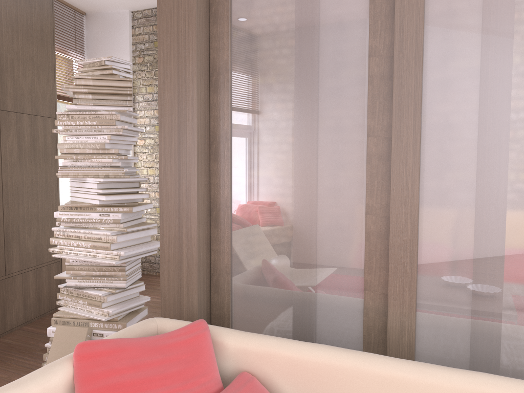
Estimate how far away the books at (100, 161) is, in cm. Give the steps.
Opposite edges: (63, 160), (138, 161)
Actual span ~ 50.4 cm
Span in pixels = sqrt((138 - 63)**2 + (161 - 160)**2) = 75 px
Focal length ~ 450 px
Distance from the camera = focal length * actual span / span in pixels = 450 * 50.4 / 75 = 302.4 cm
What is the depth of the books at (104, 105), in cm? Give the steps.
Opposite edges: (67, 105), (133, 106)
Actual span ~ 44.0 cm
Span in pixels = sqrt((133 - 67)**2 + (106 - 105)**2) = 66 px
Distance from the camera = focal length * actual span / span in pixels = 450 * 44.0 / 66 = 300.0 cm
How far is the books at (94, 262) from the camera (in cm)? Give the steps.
Opposite edges: (65, 260), (130, 262)
Actual span ~ 43.9 cm
Span in pixels = sqrt((130 - 65)**2 + (262 - 260)**2) = 65 px
Distance from the camera = focal length * actual span / span in pixels = 450 * 43.9 / 65 = 303.9 cm
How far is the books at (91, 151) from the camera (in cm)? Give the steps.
Opposite edges: (59, 150), (131, 152)
Actual span ~ 48.6 cm
Span in pixels = sqrt((131 - 59)**2 + (152 - 150)**2) = 72 px
Distance from the camera = focal length * actual span / span in pixels = 450 * 48.6 / 72 = 303.8 cm
